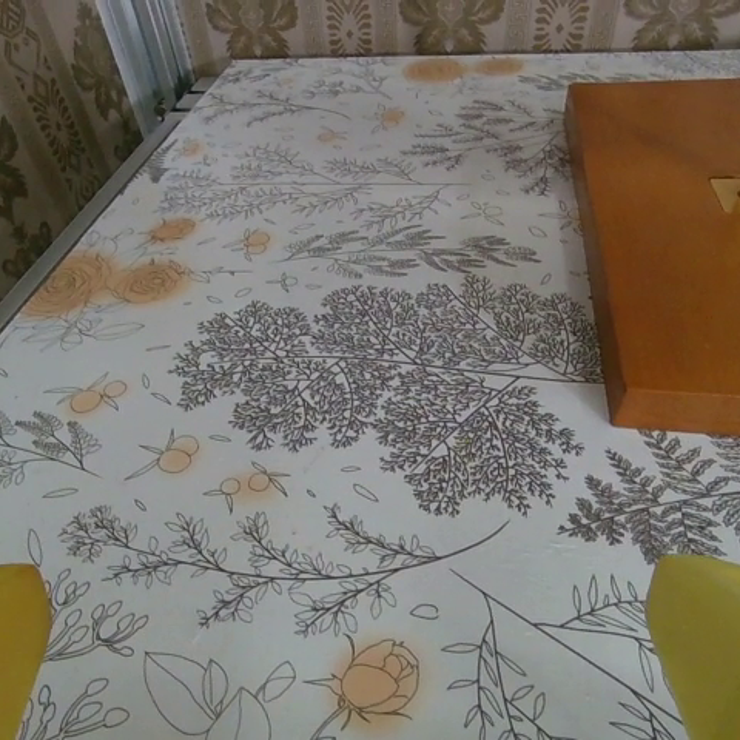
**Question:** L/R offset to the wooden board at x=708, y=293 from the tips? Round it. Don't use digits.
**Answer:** Right five inches.

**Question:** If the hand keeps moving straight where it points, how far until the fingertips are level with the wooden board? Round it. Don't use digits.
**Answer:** Five inches.

